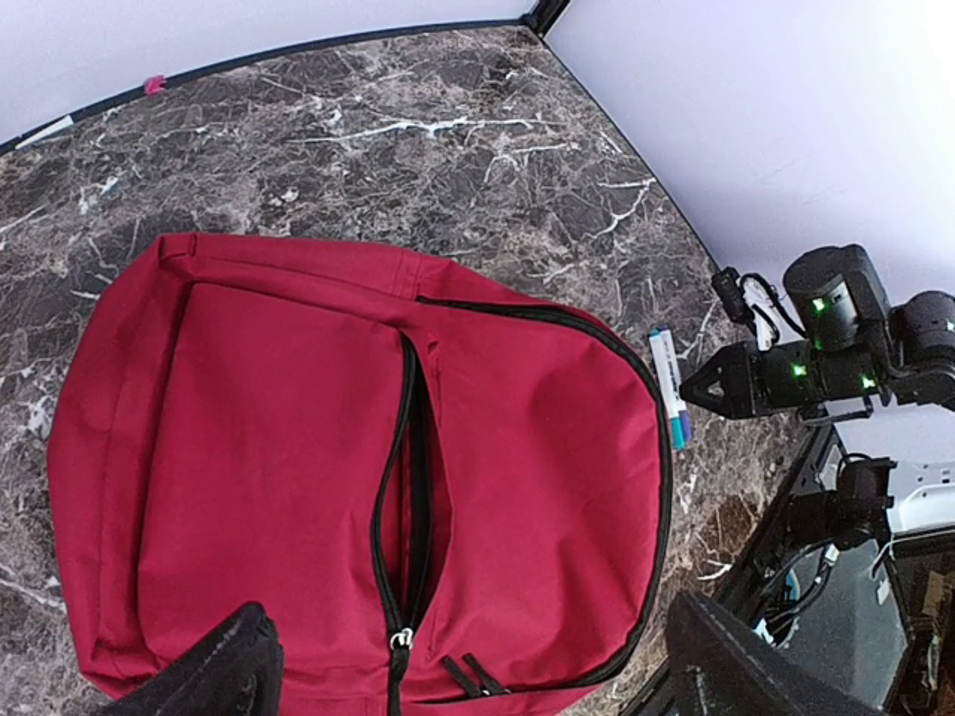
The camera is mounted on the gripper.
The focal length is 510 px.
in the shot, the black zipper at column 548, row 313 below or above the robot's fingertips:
above
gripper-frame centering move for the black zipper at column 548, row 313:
58 millimetres to the right / 35 millimetres down
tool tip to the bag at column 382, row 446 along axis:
185 millimetres
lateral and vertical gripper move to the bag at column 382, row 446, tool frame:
51 millimetres to the left / 78 millimetres down
